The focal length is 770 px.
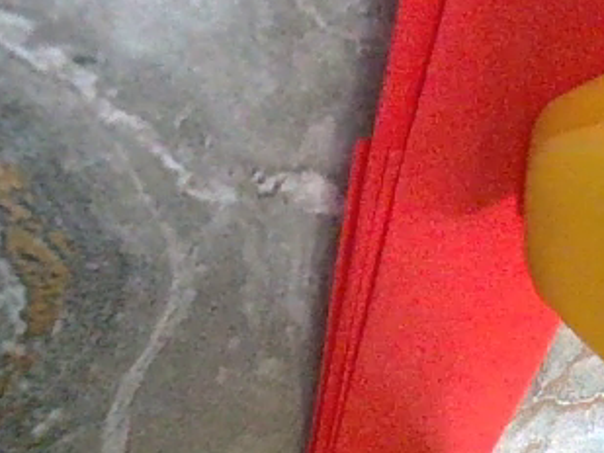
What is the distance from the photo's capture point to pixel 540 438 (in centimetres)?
10.1

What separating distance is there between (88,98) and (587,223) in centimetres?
4.1

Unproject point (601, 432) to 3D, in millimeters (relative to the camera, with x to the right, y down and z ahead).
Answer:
(45, 31, 109)

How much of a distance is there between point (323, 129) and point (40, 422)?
0.03 m

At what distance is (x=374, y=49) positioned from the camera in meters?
0.07

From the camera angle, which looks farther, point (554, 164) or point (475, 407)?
point (475, 407)

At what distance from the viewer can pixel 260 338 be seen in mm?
73

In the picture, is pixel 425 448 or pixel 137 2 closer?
pixel 137 2

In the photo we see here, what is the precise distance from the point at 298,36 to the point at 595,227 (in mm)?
30

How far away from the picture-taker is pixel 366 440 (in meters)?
0.08

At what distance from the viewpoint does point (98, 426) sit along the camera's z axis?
0.07 m

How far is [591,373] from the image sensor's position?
0.341 ft

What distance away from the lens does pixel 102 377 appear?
0.07m

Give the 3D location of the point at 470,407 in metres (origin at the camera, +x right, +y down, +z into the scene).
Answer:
(0.019, 0.021, 0.087)

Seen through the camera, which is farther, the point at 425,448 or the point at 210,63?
the point at 425,448

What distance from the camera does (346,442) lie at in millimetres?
79

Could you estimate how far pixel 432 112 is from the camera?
0.07 m

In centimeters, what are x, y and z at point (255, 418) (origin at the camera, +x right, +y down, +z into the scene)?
(-0.4, 1.8, 7.5)

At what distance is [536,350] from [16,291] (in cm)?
5.8

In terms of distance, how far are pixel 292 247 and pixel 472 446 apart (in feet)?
0.12
